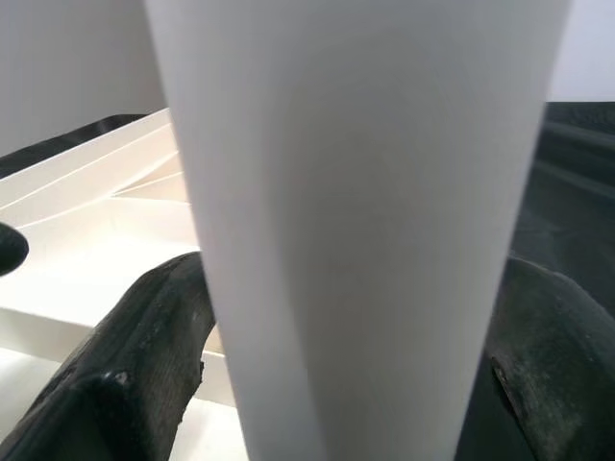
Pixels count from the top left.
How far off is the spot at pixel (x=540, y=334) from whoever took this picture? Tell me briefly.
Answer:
Roughly 6.4 centimeters.
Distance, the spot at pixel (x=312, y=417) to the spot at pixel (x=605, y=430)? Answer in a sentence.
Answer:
I'd say 4.8 centimeters.
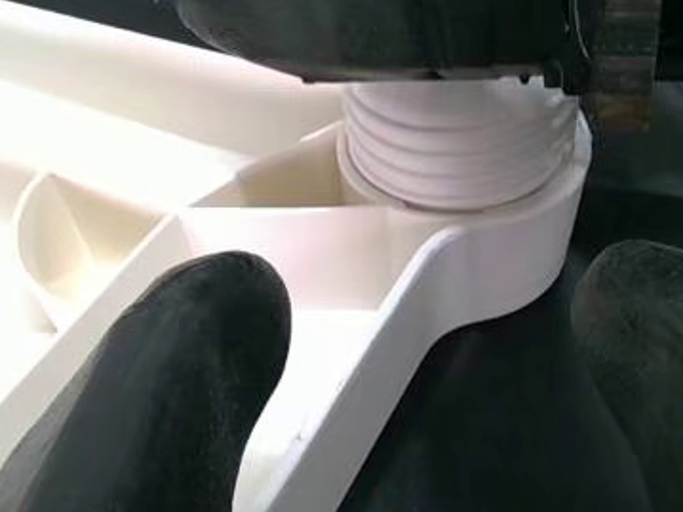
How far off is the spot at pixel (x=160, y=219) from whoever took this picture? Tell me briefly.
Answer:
Roughly 16.1 centimeters.
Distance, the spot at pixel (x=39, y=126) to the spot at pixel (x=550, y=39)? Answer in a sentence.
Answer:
I'd say 13.6 centimeters.
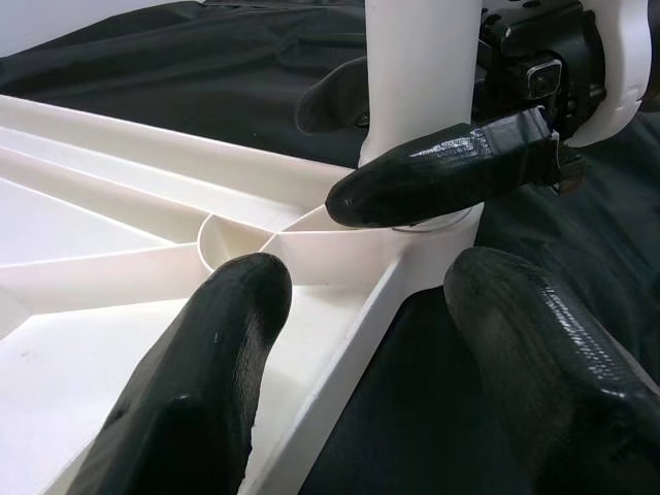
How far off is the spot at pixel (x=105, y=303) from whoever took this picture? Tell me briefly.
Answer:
Roughly 18.3 centimeters.
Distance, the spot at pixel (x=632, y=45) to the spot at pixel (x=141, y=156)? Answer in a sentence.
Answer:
I'd say 24.6 centimeters.
